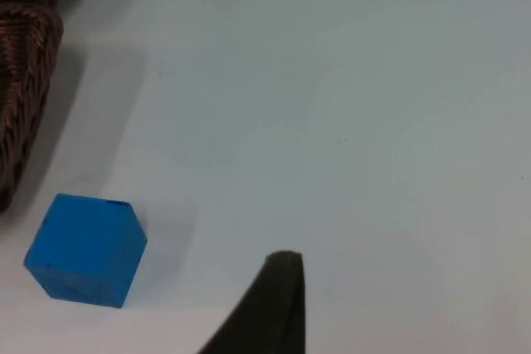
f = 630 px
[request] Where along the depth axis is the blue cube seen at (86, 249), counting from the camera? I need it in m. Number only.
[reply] 0.382
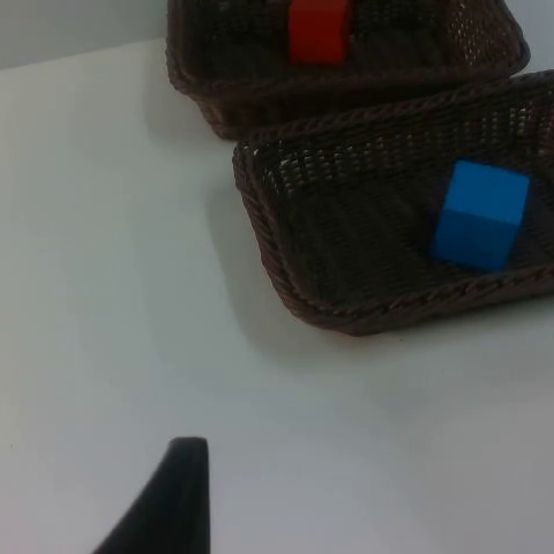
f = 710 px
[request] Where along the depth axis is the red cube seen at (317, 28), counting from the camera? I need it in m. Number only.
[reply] 0.635
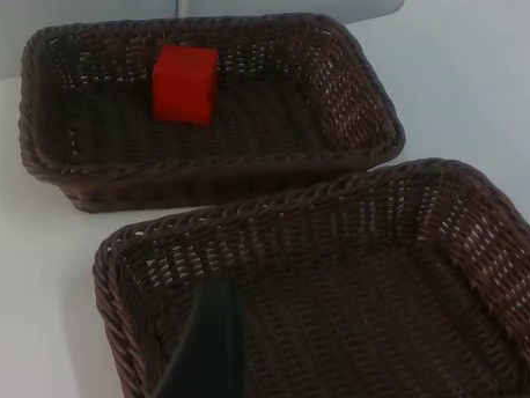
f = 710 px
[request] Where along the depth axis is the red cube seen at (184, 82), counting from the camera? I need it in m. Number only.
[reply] 0.591
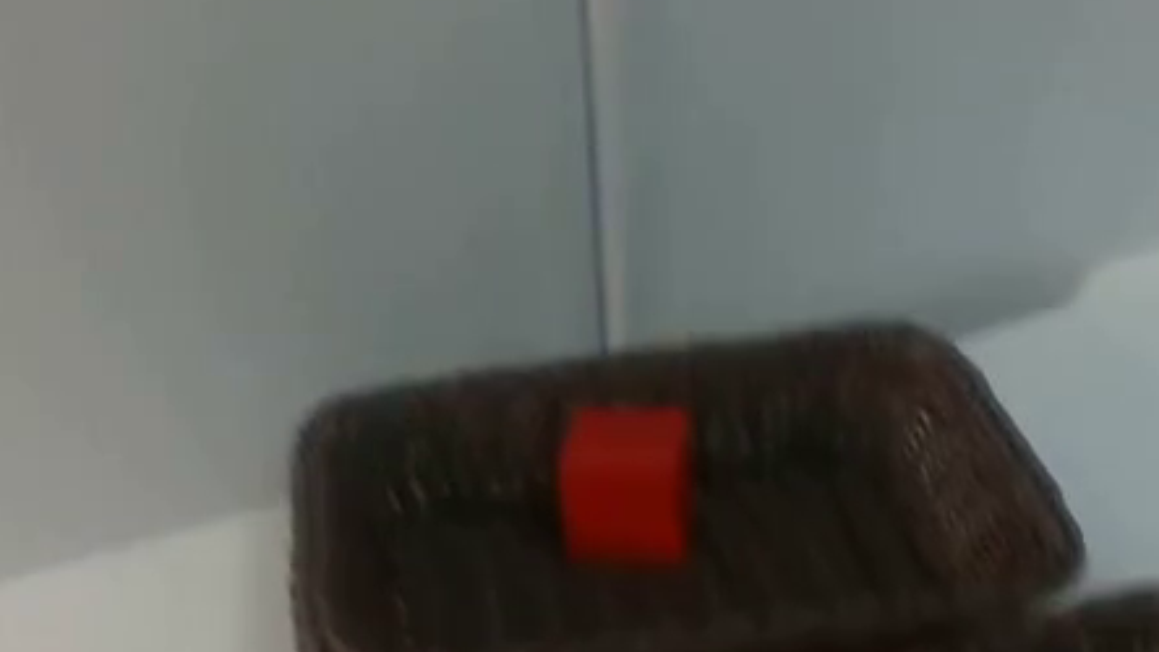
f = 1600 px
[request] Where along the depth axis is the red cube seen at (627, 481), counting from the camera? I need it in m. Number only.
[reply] 0.647
